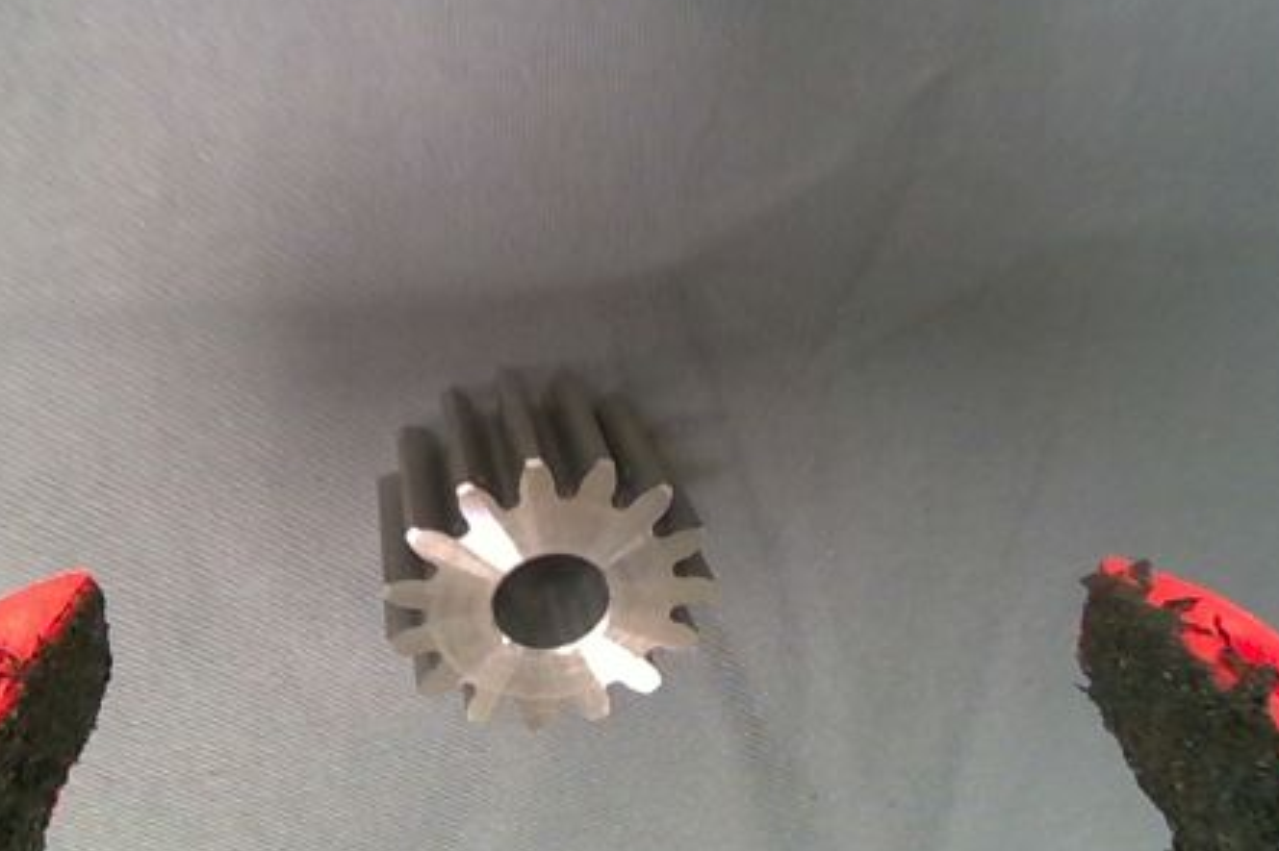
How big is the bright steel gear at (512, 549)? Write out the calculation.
Real span ≈ 4.1 cm
Endpoints: (384, 553), (698, 544)
Span in pixels = √((698 - 384)² + (553 - 544)²) = 314 px
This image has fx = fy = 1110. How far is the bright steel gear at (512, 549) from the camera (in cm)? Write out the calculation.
Distance from the camera = focal length · real span / span in pixels = 1110 · 4.1 / 314 = 14.5 cm
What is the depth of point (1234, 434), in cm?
17.7
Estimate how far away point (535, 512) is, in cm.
13.9
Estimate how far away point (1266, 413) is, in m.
0.177
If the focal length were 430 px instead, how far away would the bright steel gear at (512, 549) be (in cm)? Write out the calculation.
Distance from the camera = focal length · real span / span in pixels = 430 · 4.1 / 314 = 5.6 cm
